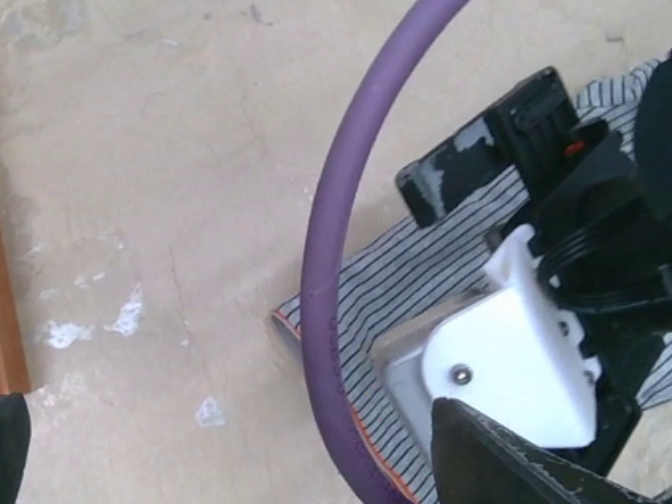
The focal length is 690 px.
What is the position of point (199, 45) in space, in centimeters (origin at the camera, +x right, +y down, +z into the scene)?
(-8.1, -12.0, 40.1)

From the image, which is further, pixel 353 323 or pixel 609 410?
pixel 353 323

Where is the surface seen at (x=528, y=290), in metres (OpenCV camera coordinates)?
(0.055, 0.011, 0.205)

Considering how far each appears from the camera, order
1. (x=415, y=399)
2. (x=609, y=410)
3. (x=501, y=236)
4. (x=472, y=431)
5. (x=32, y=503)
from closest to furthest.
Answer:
(x=472, y=431)
(x=415, y=399)
(x=501, y=236)
(x=609, y=410)
(x=32, y=503)

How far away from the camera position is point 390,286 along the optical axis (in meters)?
0.403

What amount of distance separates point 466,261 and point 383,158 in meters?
0.078

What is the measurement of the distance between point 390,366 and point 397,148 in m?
0.239

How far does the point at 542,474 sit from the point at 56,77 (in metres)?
0.362

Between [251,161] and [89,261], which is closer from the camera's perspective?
[89,261]

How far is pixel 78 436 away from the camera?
0.356 meters

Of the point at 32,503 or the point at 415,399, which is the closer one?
the point at 415,399

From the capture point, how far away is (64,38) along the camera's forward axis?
384mm

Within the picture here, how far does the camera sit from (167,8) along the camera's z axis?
400 mm

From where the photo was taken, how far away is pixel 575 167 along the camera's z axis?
248 mm

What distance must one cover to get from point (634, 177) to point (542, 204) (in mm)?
37

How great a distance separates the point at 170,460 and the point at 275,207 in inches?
6.07

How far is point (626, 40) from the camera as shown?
46.4cm

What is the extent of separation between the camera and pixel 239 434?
1.230 ft

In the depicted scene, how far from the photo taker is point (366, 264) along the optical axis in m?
0.400

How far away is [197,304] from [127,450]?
8.9 cm

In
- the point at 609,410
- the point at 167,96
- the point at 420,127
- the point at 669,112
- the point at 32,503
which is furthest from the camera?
the point at 420,127

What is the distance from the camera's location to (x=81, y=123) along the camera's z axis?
1.244 ft

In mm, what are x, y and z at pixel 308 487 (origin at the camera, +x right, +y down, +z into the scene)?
(-16, 133, 379)
